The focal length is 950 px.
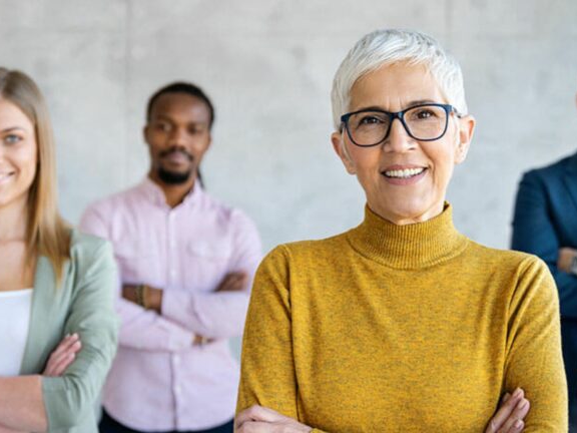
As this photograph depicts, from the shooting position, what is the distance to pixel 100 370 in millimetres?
2606

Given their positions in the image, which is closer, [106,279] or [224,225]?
[106,279]

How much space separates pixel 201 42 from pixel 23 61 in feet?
3.36

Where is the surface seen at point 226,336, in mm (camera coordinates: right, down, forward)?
(-227, 442, 3529)

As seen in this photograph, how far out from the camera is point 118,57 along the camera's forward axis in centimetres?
551

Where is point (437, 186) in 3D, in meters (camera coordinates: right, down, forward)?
(0.30, -0.06, 1.89)

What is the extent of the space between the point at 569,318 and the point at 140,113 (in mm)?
3092

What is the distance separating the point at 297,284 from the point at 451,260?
12.5 inches

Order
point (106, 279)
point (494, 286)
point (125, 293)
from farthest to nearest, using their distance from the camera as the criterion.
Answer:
point (125, 293) > point (106, 279) > point (494, 286)

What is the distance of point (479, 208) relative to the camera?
5.57m

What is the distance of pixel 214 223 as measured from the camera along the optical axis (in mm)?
3781

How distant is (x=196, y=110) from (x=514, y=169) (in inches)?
93.9

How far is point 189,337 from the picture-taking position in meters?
3.49

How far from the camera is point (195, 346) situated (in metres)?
3.53

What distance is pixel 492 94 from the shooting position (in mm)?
5549

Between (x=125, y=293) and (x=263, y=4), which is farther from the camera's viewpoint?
(x=263, y=4)

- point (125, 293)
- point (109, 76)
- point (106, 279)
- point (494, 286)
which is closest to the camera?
point (494, 286)

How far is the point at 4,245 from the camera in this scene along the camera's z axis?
108 inches

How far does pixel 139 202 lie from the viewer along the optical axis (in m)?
3.80

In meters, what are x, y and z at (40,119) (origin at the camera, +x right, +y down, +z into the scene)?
(-0.72, -0.28, 2.79)

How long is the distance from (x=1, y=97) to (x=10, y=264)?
47 centimetres

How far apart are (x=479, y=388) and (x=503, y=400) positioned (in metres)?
0.05

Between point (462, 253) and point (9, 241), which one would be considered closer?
point (462, 253)
